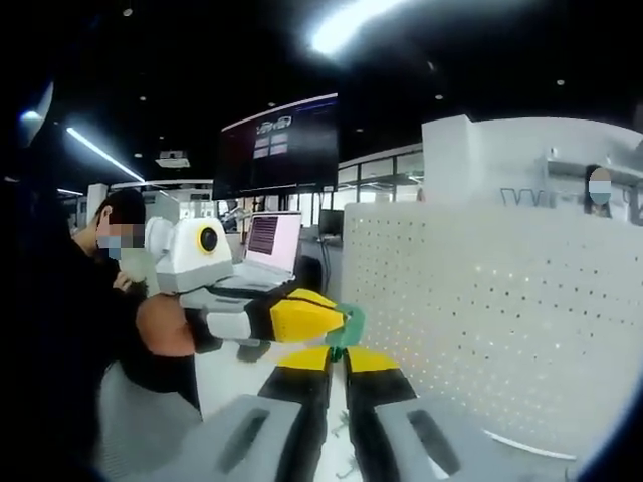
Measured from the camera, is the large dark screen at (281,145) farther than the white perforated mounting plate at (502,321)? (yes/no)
Yes
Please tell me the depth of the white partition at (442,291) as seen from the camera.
About 29.2 centimeters
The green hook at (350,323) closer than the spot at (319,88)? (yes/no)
Yes
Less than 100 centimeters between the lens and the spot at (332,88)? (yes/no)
No
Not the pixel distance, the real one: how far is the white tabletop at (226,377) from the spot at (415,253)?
About 45.8 centimeters
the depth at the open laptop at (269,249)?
About 83.6 centimeters
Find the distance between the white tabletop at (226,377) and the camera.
About 35.4 centimeters
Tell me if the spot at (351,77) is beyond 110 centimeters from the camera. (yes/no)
Yes
